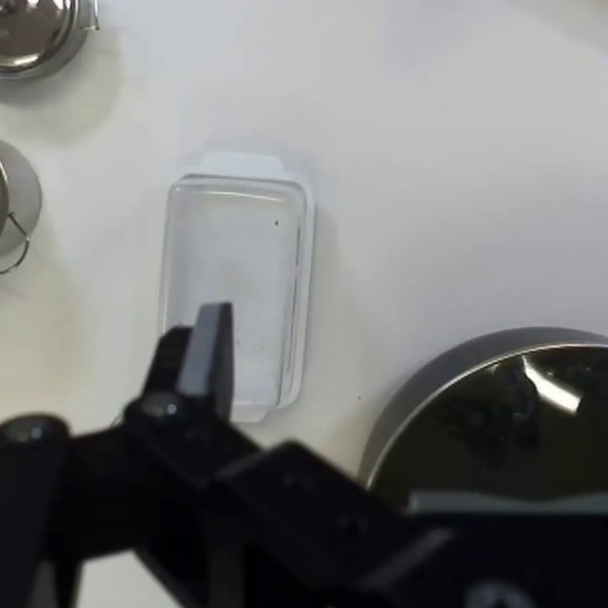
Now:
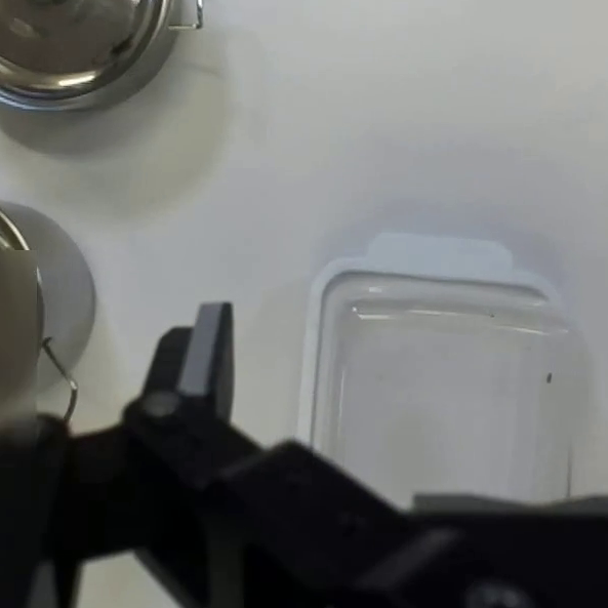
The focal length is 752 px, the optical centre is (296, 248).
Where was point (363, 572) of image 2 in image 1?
on the gripper
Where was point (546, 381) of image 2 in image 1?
[298, 233]
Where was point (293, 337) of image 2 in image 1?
[159, 215]
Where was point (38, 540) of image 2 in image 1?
on the gripper
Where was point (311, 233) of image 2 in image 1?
[169, 152]
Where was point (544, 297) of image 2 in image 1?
[304, 190]
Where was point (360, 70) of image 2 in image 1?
[197, 53]
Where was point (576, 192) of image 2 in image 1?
[323, 128]
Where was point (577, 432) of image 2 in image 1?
[322, 267]
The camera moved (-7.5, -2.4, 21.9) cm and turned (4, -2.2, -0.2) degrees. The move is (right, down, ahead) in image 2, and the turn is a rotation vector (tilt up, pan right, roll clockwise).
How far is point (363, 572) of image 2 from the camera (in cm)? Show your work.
Match in image 1: it moves with the camera, so can't triangulate
Estimated depth: about 7.9 cm
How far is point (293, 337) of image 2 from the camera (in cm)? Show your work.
Match in image 1: (159, 215)
Lens distortion: small
With the camera's turn undone = (159, 215) rotated by (-4, 2.2, 0.2) degrees = (189, 267)
Parallax in x = 189 - 293 = -104 px
Pixels from centre = 189 - 296 = -107 px
Depth = (focal length * move right - pixels from centre * move ahead) / parallax = (752 * (-7.5) - (-107) * 21.9) / (-104) = (-5640 - (-2343.3)) / (-104) = -3296.7 / (-104) = 31.7 cm
